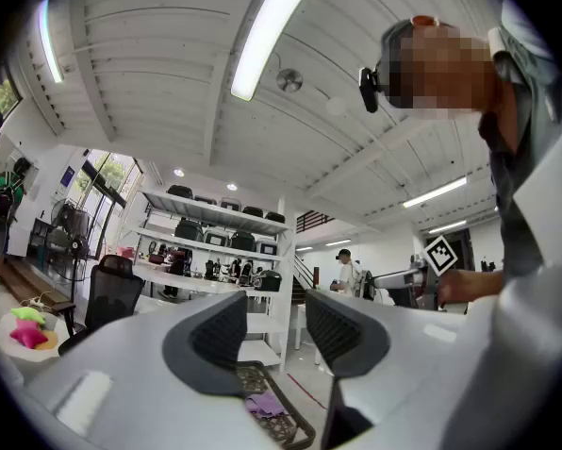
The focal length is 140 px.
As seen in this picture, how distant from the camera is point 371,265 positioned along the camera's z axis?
418.0 cm

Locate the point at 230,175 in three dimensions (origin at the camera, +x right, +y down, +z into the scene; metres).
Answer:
(-0.864, -0.860, 2.272)

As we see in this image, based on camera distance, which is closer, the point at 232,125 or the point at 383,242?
the point at 232,125

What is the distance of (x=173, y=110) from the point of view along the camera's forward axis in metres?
1.23

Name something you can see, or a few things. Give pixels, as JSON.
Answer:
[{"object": "cloth", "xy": [264, 403]}]

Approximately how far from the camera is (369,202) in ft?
9.90

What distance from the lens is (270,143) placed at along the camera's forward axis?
72.44 inches

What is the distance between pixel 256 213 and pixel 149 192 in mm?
1308

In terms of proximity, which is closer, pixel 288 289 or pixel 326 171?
pixel 288 289

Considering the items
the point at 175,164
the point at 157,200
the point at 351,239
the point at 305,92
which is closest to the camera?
the point at 305,92

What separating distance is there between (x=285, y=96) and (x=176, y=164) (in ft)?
6.31

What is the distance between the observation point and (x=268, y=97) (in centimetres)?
119.2

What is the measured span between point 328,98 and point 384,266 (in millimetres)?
4658

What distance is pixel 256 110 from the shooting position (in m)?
1.36

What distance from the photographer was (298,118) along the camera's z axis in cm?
141.4

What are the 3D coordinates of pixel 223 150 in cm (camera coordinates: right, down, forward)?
(-88.8, -116.7, 196.6)

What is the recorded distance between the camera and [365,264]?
4.38 metres

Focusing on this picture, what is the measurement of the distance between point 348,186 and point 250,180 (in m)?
1.86
